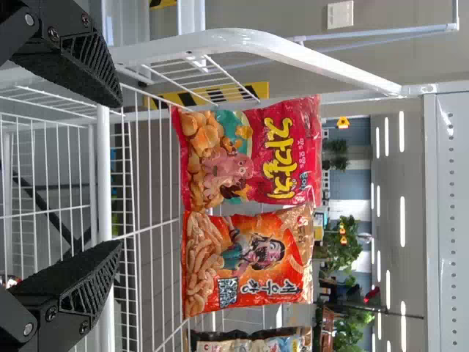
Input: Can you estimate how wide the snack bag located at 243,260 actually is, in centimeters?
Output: about 20.1 centimeters
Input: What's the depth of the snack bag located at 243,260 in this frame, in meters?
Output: about 0.422 meters
